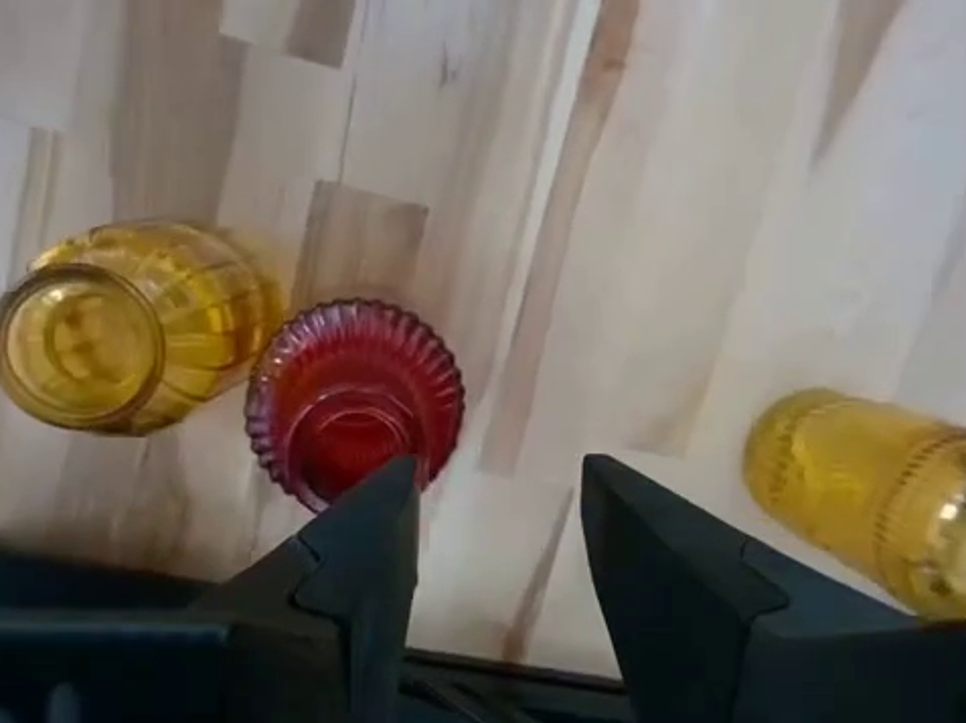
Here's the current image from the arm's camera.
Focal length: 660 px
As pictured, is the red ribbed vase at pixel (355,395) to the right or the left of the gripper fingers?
left
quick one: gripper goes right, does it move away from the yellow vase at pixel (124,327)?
yep
